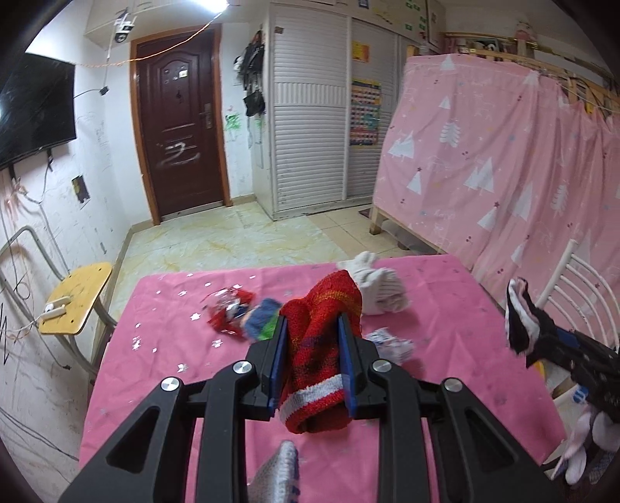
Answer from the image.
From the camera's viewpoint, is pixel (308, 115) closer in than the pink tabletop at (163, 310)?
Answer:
No.
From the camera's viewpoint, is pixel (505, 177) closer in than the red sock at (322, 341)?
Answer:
No.
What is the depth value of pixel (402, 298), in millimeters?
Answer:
Approximately 281 millimeters.
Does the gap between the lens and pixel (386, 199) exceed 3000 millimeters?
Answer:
No.
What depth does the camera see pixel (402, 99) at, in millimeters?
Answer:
Approximately 1334 millimeters.
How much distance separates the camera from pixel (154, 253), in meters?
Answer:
Approximately 1.711 meters.
